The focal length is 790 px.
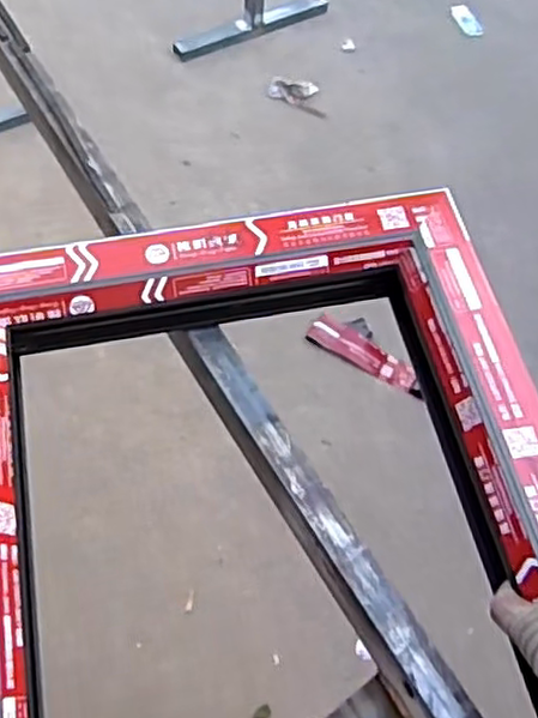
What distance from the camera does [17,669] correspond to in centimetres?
56.8

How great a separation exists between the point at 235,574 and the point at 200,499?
16.2 cm

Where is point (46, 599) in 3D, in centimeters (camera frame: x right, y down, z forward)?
(-40.7, 43.6, 142.0)

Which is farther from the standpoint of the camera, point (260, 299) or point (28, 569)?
point (260, 299)

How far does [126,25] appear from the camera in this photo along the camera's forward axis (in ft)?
7.42

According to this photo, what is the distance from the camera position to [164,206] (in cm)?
196.8

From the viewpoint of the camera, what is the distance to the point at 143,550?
1529 millimetres

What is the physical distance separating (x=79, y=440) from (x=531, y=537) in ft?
3.73

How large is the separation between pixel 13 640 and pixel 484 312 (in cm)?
48.0

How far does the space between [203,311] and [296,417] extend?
2.919 feet

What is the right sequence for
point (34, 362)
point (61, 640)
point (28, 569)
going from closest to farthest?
1. point (28, 569)
2. point (61, 640)
3. point (34, 362)

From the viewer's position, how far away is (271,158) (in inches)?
85.42

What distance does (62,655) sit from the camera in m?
1.39

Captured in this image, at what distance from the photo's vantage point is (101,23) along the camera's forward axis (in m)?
2.23

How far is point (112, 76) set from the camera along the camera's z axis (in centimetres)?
224.0

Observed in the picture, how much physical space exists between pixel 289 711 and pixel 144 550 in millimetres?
392

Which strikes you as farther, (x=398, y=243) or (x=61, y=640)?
(x=61, y=640)

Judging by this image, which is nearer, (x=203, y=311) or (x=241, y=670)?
(x=203, y=311)

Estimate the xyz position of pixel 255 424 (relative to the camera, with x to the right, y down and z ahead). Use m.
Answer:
(-0.014, 0.061, 0.741)

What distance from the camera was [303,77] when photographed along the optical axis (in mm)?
2217

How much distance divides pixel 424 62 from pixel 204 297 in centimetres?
193.3

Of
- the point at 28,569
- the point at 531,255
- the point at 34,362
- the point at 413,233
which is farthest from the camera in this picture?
the point at 531,255

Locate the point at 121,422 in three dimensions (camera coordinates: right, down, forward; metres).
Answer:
(-0.314, 0.133, 1.654)
